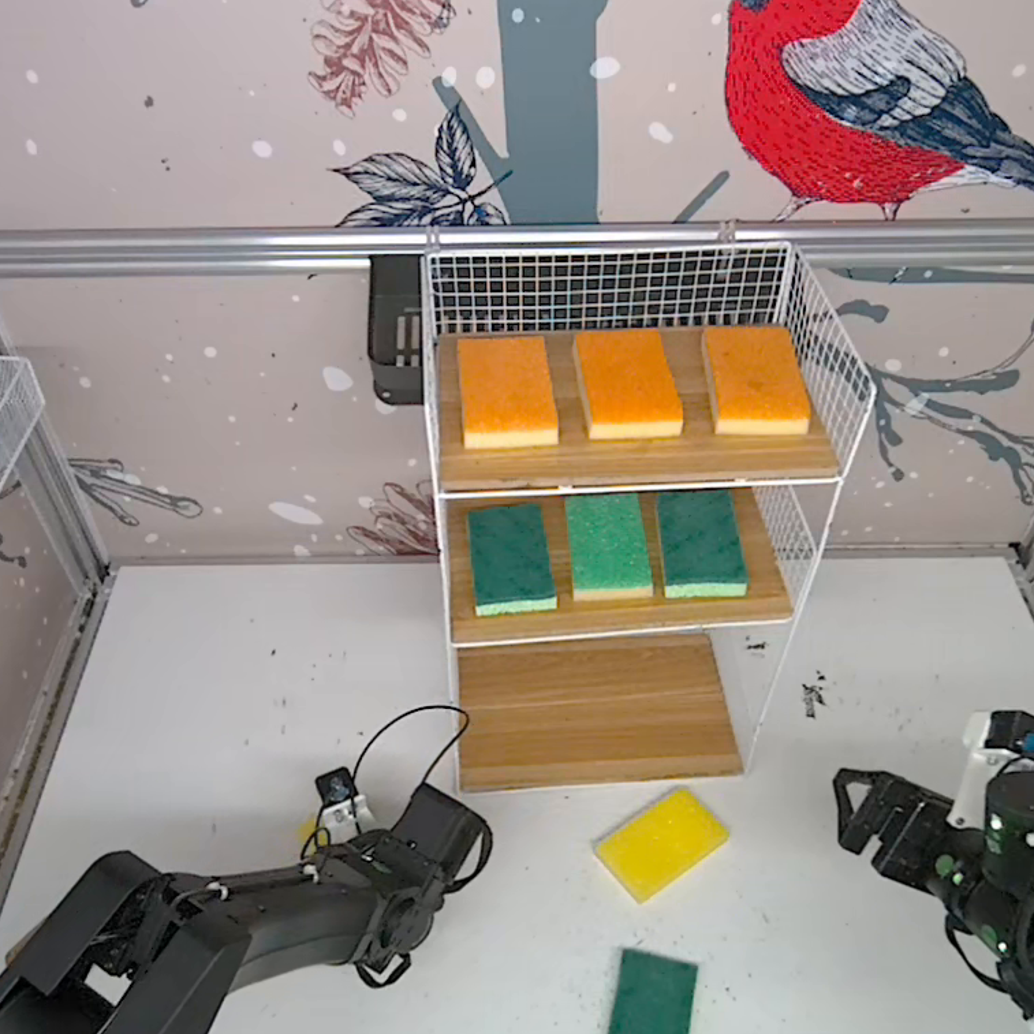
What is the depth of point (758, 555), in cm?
88.0
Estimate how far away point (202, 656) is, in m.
1.136
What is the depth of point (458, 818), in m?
0.771
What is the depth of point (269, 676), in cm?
114.4
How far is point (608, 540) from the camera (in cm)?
87.9
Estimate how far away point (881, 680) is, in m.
1.117
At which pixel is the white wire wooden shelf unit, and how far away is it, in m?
(639, 462), 0.729 m
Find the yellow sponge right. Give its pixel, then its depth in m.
(652, 848), 0.965 m
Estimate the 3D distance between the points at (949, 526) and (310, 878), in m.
0.966
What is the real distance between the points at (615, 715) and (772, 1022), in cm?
34.4
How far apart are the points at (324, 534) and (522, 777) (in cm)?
43.6
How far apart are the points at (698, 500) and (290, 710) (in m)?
0.503
